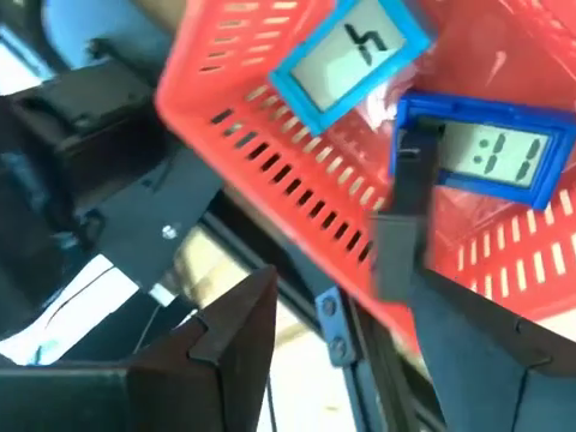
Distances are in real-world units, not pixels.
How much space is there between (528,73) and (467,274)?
8.3cm

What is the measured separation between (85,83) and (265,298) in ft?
0.477

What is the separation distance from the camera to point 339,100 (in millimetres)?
162

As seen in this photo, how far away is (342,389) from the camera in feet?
1.028

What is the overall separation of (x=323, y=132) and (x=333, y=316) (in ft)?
0.288

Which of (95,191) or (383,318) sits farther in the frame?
(95,191)

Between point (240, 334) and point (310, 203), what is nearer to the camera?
point (240, 334)

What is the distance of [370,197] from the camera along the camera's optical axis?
18.4 cm

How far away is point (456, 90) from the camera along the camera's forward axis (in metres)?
0.150

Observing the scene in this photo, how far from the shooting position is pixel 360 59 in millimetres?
150

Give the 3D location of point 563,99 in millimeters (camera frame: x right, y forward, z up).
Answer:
(99, 135, 42)

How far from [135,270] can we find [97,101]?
0.176m

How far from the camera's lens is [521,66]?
0.136 m

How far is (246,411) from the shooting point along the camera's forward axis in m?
0.076

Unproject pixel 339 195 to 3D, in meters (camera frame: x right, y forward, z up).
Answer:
(0.023, 0.177, 0.010)

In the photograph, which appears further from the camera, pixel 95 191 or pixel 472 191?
pixel 95 191

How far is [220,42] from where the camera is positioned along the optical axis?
14.4 cm

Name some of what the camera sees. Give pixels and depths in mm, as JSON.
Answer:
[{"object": "red plastic basket", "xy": [279, 157], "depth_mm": 173}]
